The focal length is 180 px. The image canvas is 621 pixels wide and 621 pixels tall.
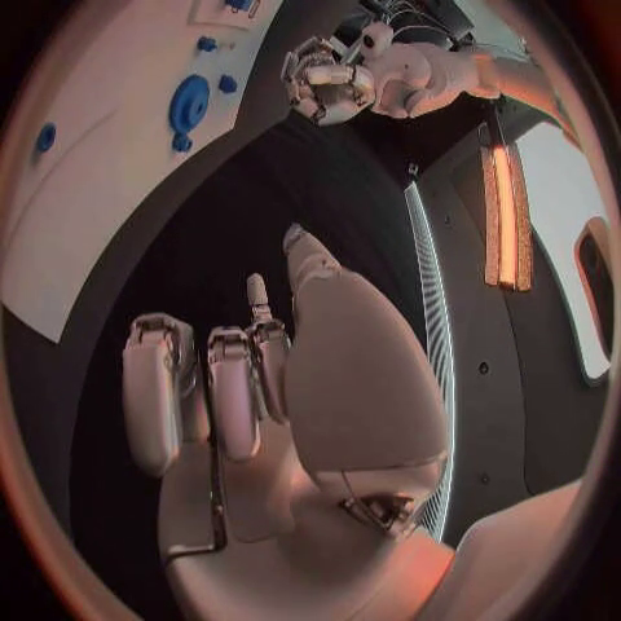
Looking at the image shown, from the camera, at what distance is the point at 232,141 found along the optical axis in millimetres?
303

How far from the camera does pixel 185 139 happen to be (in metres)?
0.15

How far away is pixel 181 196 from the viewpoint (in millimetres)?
245

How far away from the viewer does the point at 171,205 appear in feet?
0.74

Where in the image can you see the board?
(92, 194)

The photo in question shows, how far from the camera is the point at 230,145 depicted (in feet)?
1.01

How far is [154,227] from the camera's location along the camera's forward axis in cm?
20.6
